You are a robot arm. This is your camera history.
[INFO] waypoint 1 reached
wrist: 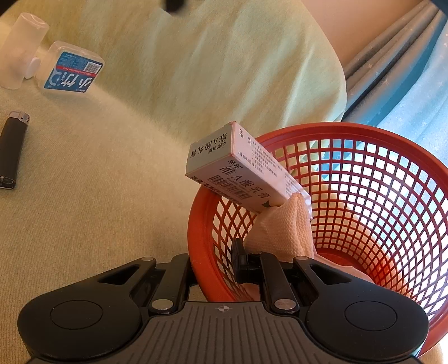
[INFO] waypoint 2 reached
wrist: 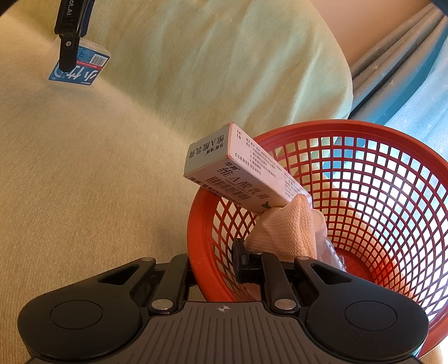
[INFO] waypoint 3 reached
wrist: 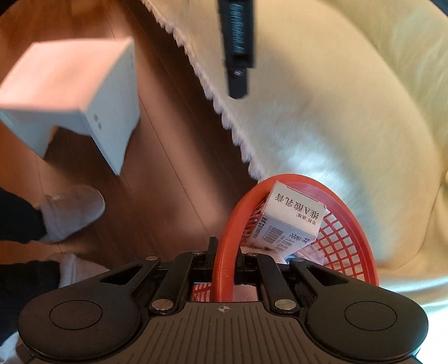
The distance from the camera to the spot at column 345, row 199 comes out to 32.2 cm.
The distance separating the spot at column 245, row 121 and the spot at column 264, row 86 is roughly 11.5 cm.
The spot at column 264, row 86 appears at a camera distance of 35.5 cm.
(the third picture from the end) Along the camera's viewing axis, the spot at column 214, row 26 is 28.9 cm out.
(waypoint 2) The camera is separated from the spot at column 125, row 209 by 17.3 cm.
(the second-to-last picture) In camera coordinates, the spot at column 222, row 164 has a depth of 8.9 cm.
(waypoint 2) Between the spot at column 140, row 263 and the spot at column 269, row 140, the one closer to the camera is the spot at column 140, row 263.
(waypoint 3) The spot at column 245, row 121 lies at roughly 45.8 cm from the camera.
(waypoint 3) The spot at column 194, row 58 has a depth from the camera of 50.9 cm.
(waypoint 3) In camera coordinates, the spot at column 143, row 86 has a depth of 60.1 cm.
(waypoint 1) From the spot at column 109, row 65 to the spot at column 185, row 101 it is 19.4 cm.
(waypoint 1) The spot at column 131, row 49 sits 29.8 cm from the camera.
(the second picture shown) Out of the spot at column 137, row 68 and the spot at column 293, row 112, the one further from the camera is the spot at column 293, row 112.
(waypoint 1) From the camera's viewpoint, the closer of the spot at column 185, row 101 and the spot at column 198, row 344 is the spot at column 198, row 344.
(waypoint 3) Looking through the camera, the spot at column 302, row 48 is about 28.5 cm away.
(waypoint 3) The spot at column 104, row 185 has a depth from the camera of 53.8 cm.
